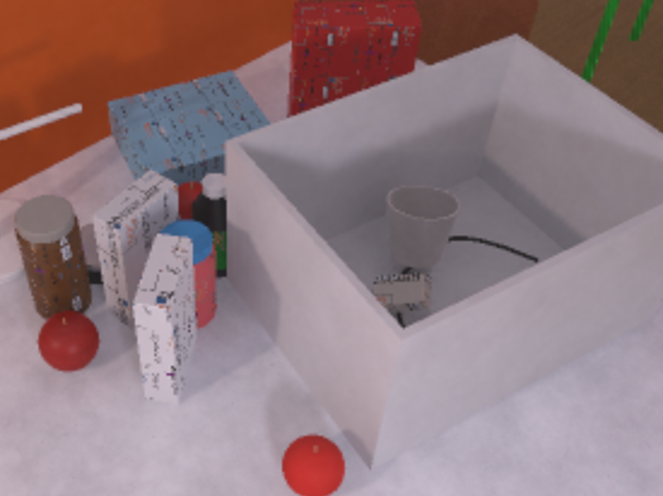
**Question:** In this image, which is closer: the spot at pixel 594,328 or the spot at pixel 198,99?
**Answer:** the spot at pixel 594,328

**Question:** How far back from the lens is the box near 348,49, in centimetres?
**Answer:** 111.0 centimeters

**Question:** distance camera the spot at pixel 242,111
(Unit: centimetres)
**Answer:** 117.8 centimeters

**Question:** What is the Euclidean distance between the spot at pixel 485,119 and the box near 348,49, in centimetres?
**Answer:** 19.7 centimeters

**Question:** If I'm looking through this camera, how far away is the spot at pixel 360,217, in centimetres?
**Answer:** 111.3 centimeters

